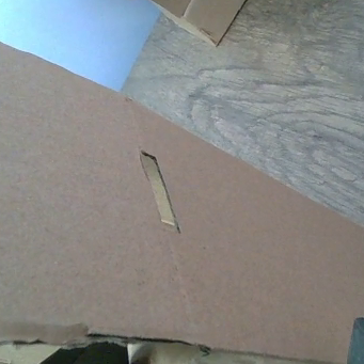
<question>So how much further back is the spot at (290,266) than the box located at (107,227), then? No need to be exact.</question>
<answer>4 cm.</answer>
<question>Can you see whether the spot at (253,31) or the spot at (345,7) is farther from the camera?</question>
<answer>The spot at (253,31).</answer>
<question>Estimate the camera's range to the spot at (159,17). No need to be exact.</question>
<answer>64 cm.</answer>
